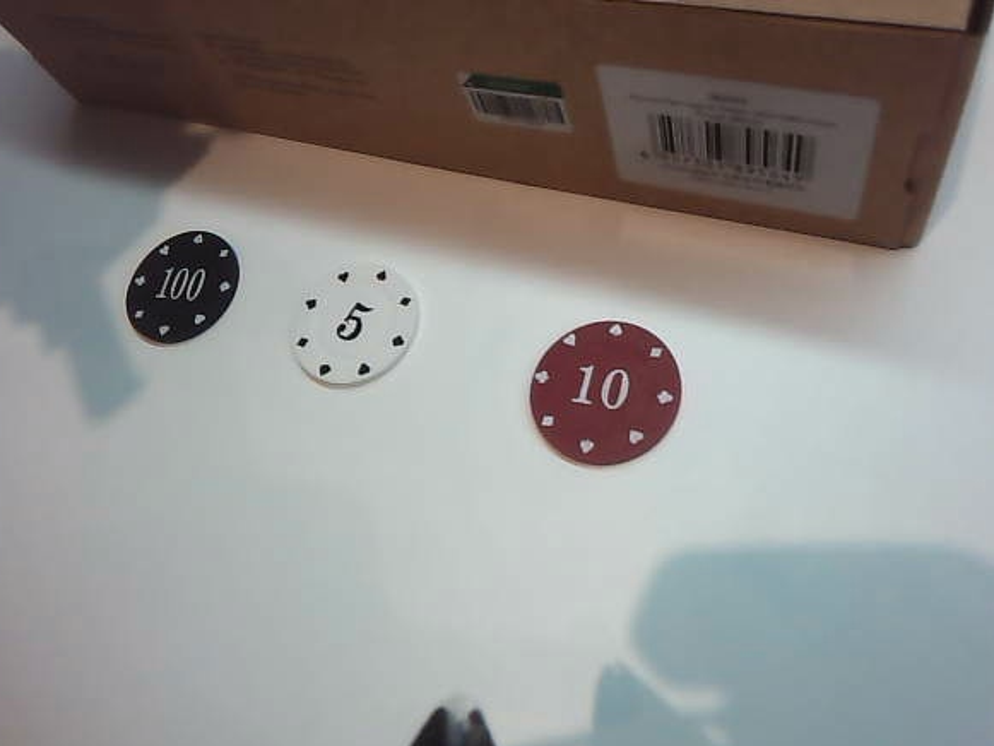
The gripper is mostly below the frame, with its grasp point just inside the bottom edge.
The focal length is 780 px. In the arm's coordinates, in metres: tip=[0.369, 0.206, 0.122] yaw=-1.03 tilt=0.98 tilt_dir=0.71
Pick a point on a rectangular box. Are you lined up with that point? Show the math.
Rectangular box: pixel (799, 115)
Going straight down, the gripper lands at: (585, 728)
Error right in the picture ≈ 0.054 m
Error up in the picture ≈ 0.118 m
Picture right, in the arm's axes = (cos(yaw), sin(yaw)) = (cos(-1.03), sin(-1.03)) = (0.515, -0.857)
Picture up, in the arm's axes = (-sin(yaw), cos(yaw)) = (0.857, 0.515)
Move = error right × picture right + error up × picture up = 0.054 × (0.515, -0.857) + 0.118 × (0.857, 0.515) = (0.129, 0.014) m
New position = tip + move = (0.369, 0.206) + (0.129, 0.014) = (0.498, 0.220) m
Length of the move = √(0.129² + 0.014²) = 0.130 m
Lined up (within 0.02 m)? 0.130 ≥ 0.02, so no
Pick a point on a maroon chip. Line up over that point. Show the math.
Maroon chip: pixel (606, 384)
Going straight down, the gripper lands at: (585, 728)
Error right in the picture ≈ 0.006 m
Error up in the picture ≈ 0.080 m
Picture right, in the arm's axes = (cos(yaw), sin(yaw)) = (cos(-1.03), sin(-1.03)) = (0.515, -0.857)
Picture up, in the arm's axes = (-sin(yaw), cos(yaw)) = (0.857, 0.515)
Move = error right × picture right + error up × picture up = 0.006 × (0.515, -0.857) + 0.080 × (0.857, 0.515) = (0.072, 0.036) m
New position = tip + move = (0.369, 0.206) + (0.072, 0.036) = (0.441, 0.242) m
Length of the move = √(0.072² + 0.036²) = 0.080 m
Lined up before moving (within 0.02 m)? 0.080 ≥ 0.02, so no
